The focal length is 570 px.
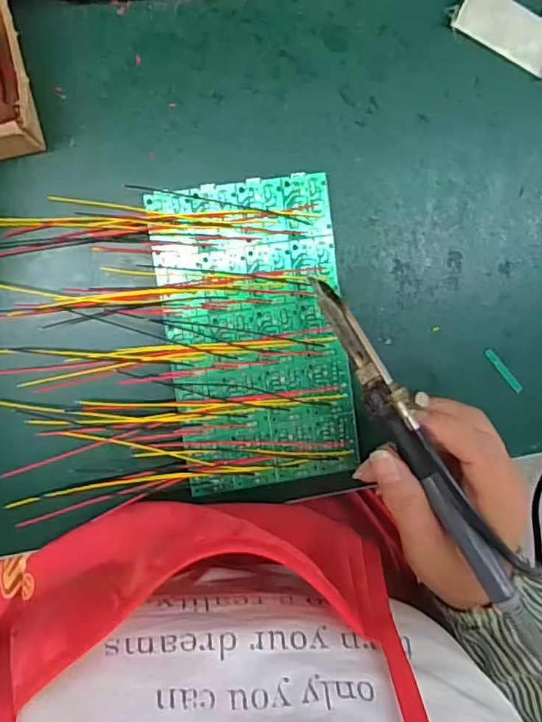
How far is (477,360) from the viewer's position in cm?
36.7

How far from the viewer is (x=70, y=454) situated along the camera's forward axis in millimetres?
337

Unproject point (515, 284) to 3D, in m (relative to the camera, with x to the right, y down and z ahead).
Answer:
(0.155, -0.048, 0.363)

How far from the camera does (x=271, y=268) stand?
32.9cm

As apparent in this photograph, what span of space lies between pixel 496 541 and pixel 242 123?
0.261 m

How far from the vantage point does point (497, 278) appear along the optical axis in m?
0.360

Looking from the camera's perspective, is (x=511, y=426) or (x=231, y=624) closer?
(x=231, y=624)

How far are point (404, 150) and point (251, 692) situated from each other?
30.2 centimetres

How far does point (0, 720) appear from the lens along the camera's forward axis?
0.744 ft

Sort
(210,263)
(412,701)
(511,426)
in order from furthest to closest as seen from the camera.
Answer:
(511,426) → (210,263) → (412,701)

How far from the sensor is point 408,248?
13.84 inches

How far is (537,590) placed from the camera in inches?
12.49

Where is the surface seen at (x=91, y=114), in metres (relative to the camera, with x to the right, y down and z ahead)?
(-0.100, -0.137, 0.320)

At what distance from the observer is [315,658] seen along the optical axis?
0.270 metres

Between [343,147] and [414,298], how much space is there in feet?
0.328

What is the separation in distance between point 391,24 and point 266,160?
0.107 m

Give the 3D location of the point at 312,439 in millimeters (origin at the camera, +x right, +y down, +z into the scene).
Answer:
(25, 48, 346)

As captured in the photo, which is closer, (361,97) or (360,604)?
(360,604)

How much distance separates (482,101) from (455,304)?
0.121 meters

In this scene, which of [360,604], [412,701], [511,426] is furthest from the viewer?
[511,426]

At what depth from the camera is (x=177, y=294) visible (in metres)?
0.325

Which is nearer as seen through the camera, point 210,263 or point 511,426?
point 210,263

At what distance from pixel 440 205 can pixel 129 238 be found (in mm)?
187
